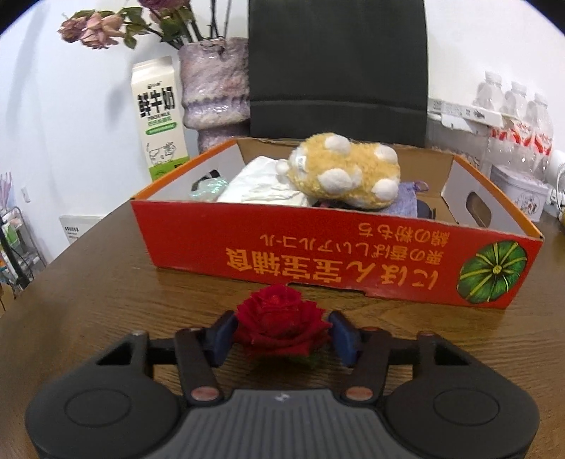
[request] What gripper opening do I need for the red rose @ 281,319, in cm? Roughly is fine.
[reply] 5 cm.
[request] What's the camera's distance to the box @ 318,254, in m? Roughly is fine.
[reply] 0.17 m.
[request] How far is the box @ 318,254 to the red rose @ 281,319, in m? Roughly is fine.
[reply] 0.06 m.
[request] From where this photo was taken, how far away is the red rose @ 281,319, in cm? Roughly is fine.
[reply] 13 cm.
